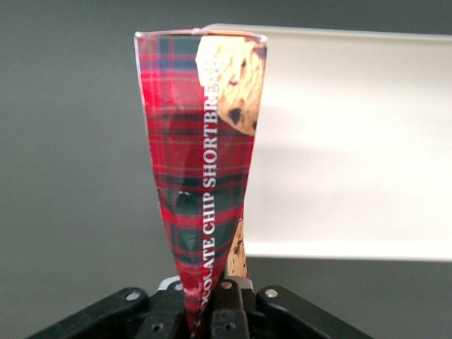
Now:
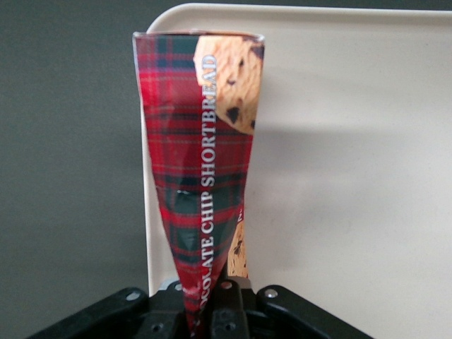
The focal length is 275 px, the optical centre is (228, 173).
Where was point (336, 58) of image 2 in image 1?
[298, 55]
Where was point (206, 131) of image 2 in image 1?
moved
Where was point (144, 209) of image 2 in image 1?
hidden
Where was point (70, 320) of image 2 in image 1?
on the gripper
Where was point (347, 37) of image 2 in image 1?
[304, 42]
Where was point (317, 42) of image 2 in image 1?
[287, 45]
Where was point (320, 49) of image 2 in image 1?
[288, 49]
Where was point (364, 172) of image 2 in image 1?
[316, 124]
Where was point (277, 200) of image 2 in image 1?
[263, 141]
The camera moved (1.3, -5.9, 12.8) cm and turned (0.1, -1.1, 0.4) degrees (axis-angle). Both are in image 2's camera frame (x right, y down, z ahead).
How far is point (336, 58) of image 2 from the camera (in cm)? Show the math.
Match in image 1: (298, 55)
Lens distortion: small
With the camera's turn undone = (298, 55) rotated by (-0.1, 1.1, -0.4) degrees = (303, 54)
Parallax in x = 303 - 336 = -33 px
Pixels from centre = 303 - 228 = 75 px
Depth = (focal length · move right - pixels from centre · move ahead) / parallax = (275 · 1.3 - 75 · 12.8) / (-33) = (357.5 - 960) / (-33) = -602.5 / (-33) = 18.3 cm
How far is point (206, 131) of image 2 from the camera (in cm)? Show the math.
Match in image 1: it moved, so can't triangulate
Estimated depth ≈ 9.0 cm
